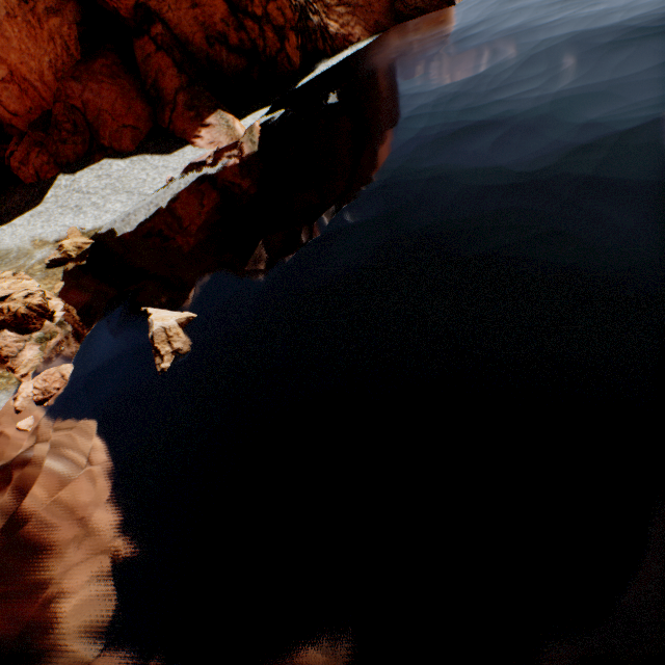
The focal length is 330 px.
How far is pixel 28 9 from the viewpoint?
23.0 meters

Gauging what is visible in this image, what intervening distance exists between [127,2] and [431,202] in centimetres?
2854

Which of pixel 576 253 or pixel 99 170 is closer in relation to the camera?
pixel 576 253

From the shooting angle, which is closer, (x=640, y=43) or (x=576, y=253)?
(x=576, y=253)

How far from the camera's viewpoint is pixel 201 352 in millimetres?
10961

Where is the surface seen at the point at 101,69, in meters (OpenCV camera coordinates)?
(-17.55, -19.99, 25.23)

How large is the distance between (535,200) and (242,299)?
10218mm

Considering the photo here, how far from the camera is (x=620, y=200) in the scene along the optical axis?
369 inches

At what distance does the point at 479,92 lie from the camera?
16.3 m

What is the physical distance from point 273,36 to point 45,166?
2050cm

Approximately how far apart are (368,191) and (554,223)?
23.3ft

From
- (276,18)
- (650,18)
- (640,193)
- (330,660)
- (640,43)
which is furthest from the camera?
(276,18)

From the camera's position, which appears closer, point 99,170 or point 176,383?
point 176,383

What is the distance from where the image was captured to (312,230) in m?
13.5

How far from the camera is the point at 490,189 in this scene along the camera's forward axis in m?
11.5

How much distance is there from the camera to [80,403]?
1132 centimetres

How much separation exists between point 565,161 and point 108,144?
97.1 feet

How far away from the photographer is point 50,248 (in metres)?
20.9

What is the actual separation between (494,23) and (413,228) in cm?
2152

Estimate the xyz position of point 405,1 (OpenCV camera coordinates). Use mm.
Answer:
(6417, -28988, 29125)

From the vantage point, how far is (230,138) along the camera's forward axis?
24109 mm

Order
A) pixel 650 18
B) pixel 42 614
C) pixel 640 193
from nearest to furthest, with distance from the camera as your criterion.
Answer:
pixel 42 614, pixel 640 193, pixel 650 18

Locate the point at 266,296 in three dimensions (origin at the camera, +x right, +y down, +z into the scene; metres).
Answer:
(-2.33, -1.27, 11.74)
